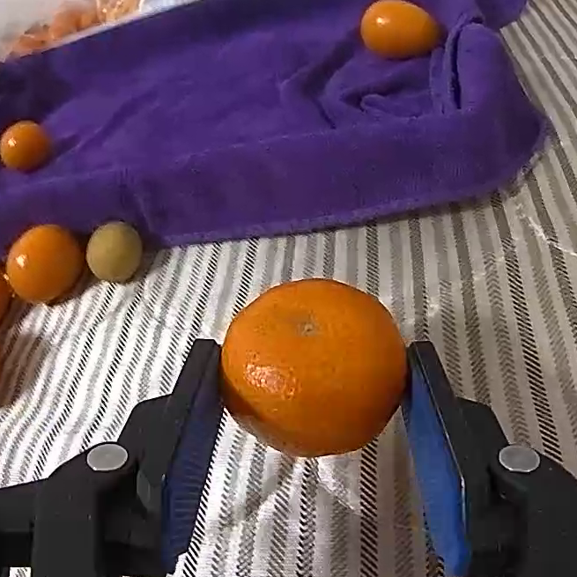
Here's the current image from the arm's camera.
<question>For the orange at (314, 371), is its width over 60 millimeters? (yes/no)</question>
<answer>no</answer>
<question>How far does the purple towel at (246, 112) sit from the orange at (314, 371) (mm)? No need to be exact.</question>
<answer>~202 millimeters</answer>
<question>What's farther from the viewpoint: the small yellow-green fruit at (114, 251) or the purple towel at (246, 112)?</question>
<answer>the purple towel</answer>
